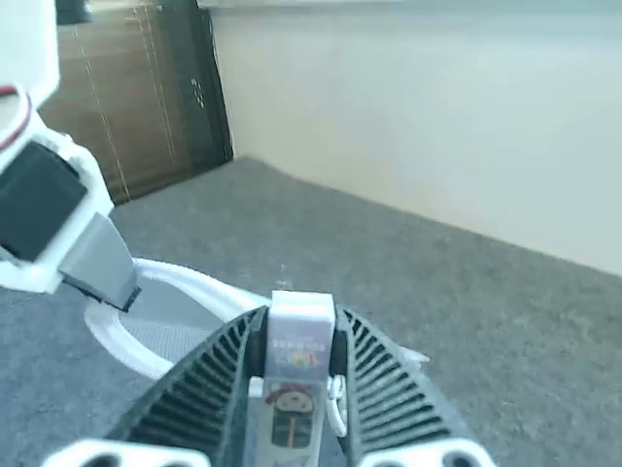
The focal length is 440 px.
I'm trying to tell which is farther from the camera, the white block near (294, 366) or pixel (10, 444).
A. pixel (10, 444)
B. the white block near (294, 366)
A.

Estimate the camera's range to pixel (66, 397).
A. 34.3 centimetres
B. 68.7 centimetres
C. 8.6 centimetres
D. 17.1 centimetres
A.

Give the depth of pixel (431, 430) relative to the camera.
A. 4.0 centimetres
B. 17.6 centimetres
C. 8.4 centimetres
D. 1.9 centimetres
C.

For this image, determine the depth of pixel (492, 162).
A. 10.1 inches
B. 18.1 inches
B.

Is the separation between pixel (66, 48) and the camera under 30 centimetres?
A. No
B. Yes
A.

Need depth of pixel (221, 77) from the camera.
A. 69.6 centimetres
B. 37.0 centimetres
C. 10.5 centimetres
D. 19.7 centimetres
A.

